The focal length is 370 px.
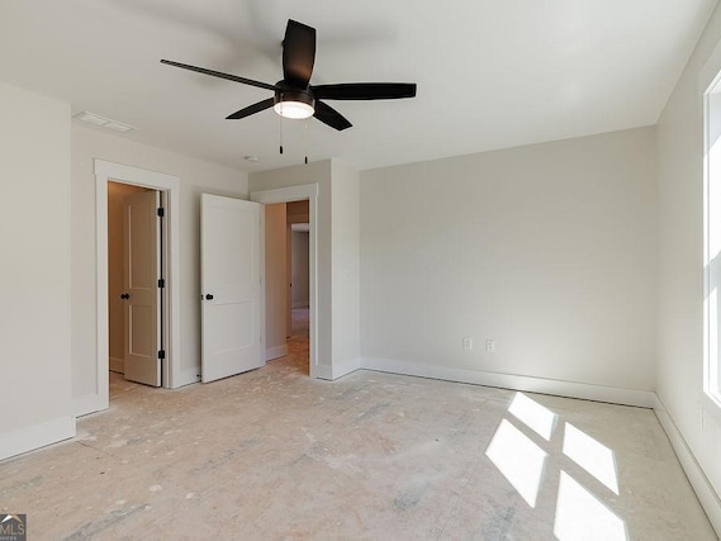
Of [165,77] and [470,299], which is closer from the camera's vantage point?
[165,77]

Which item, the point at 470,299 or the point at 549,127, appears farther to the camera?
the point at 470,299

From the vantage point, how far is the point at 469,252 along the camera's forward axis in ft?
13.5

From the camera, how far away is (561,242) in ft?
12.0

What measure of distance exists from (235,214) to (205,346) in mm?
1544

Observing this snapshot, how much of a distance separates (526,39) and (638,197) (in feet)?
6.92

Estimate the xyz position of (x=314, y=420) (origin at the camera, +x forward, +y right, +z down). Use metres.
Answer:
(3.08, -0.38, 1.24)

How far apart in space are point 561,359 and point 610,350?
1.32ft

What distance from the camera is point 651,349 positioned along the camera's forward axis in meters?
3.33

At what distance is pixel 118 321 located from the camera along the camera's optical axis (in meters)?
4.34

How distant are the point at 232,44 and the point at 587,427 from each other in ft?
11.8

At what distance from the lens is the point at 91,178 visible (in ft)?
10.7

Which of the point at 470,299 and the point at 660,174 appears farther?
the point at 470,299

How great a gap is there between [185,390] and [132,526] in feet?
7.03

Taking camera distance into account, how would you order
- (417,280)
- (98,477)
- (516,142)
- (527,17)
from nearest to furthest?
(527,17) < (98,477) < (516,142) < (417,280)

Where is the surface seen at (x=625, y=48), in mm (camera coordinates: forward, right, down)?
(2140, 1483, -1244)

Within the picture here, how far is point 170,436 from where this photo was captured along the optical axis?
9.06ft

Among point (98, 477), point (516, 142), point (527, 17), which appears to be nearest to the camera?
point (527, 17)

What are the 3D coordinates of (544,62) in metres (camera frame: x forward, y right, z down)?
(2.28, 1.10, -1.25)

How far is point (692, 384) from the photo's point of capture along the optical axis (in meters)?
2.24

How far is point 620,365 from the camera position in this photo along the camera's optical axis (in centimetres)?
344

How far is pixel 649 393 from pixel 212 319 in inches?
168

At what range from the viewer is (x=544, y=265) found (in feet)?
12.3
